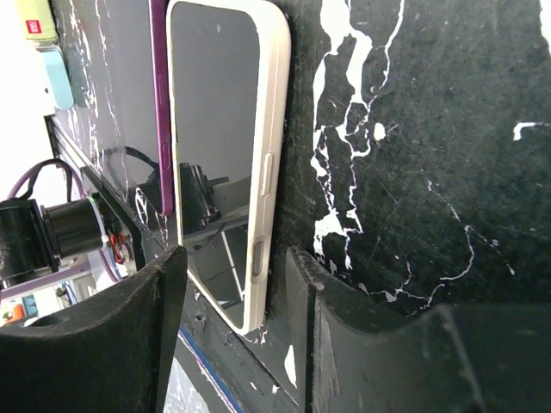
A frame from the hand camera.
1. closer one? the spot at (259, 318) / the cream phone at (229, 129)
The cream phone at (229, 129), I think.
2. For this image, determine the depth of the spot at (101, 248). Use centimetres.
The depth is 42.2cm.
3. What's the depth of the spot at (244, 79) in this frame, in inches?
Roughly 5.2in from the viewpoint.
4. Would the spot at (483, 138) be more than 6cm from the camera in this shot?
yes
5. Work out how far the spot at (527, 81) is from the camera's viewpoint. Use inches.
About 3.0in from the camera.
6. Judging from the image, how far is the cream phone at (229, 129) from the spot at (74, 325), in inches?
roughly 3.9in
